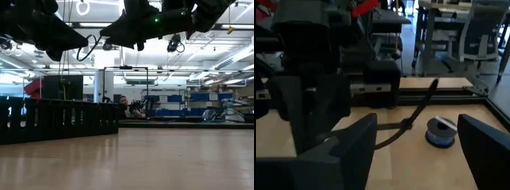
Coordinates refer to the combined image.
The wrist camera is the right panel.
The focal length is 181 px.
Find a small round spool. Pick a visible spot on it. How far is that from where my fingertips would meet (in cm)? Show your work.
Where the fingertips would meet: at (418, 121), depth ~ 10.9 cm
Small round spool: at (441, 131), depth ~ 38.7 cm
Ahead = object depth - fingertip depth = 38.7 - 10.9 = 27.8 cm
Right of the fingertips ~ 7.6 cm
Down from the fingertips ~ 6.8 cm
Distance = sqrt(ahead**2 + right**2 + down**2) = sqrt(27.8**2 + 7.6**2 + 6.8**2) = 29.6 cm
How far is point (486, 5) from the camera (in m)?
2.066
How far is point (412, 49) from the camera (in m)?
3.515
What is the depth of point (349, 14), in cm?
20.5
